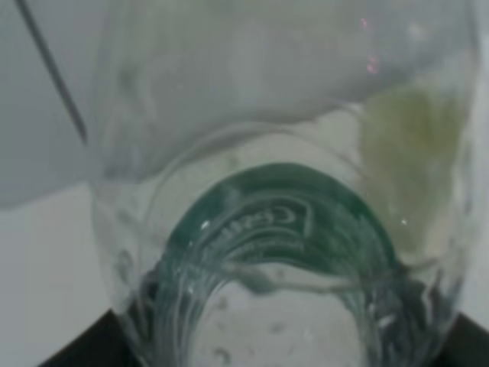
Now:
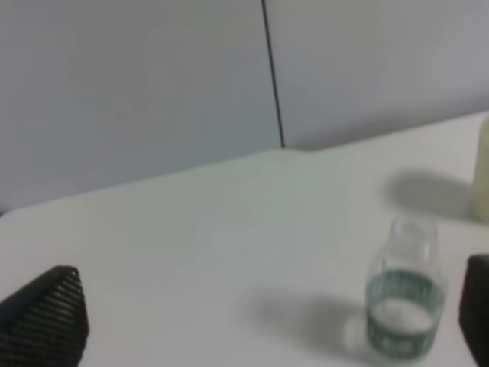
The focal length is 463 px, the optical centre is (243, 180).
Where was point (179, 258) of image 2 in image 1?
out of view
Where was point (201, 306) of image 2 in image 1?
out of view
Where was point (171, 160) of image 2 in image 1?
out of view
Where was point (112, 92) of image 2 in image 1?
out of view
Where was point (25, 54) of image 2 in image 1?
out of view
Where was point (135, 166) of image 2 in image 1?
out of view
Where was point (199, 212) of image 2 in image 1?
out of view
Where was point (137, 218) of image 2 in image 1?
out of view
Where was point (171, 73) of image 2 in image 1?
out of view
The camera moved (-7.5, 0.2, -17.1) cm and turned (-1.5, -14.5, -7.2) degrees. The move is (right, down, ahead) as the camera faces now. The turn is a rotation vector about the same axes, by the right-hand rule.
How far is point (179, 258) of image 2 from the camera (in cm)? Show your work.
In image 1: out of view, so can't triangulate
Depth by eye ≈ 51.9 cm
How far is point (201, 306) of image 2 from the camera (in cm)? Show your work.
In image 1: out of view, so can't triangulate
Depth by eye ≈ 46.6 cm
